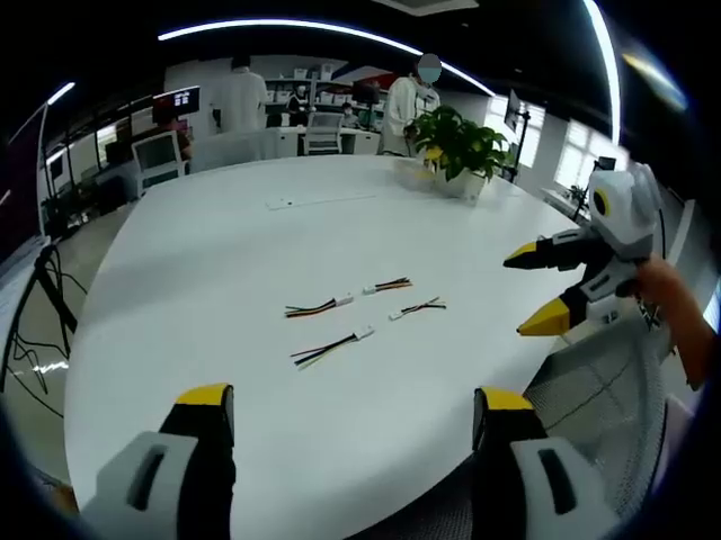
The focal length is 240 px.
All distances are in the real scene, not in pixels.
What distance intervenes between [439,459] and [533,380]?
188 millimetres

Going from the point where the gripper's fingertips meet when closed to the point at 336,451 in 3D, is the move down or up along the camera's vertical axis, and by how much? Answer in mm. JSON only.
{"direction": "down", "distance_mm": 102}

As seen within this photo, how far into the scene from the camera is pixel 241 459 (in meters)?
0.145

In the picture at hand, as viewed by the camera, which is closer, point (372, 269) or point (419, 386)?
point (419, 386)

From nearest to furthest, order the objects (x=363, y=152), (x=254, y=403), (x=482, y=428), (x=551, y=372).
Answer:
(x=482, y=428) → (x=254, y=403) → (x=551, y=372) → (x=363, y=152)

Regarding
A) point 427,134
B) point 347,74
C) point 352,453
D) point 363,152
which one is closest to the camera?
point 352,453

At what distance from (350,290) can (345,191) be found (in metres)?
0.416

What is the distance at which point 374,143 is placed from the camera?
3.119 meters

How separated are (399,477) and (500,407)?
140mm

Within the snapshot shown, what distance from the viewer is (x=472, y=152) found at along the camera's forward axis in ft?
2.051

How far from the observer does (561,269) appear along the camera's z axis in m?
0.200

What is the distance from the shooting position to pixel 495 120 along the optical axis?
3.946m

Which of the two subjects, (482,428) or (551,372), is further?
(551,372)

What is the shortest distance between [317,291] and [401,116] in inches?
57.97

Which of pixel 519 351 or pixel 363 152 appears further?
pixel 363 152

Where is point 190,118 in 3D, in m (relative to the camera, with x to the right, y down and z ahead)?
(-2.262, -2.165, 2.047)

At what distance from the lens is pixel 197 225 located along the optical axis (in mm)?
437

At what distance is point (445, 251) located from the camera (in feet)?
1.495

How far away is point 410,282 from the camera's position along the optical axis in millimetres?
362

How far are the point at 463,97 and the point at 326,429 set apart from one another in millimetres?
6845

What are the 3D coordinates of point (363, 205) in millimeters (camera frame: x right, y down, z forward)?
(13, -186, 584)

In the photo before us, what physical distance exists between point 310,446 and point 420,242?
408mm

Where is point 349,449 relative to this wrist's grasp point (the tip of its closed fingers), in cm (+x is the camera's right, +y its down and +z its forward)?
(-0.5, 10.1, 4.7)

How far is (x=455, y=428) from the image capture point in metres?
0.191

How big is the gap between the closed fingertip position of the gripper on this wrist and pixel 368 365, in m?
0.130

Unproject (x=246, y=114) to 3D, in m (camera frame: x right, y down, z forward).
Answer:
(-1.149, -1.687, 1.804)

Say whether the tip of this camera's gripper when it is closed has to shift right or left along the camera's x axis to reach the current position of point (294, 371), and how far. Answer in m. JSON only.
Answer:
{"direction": "left", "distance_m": 0.063}
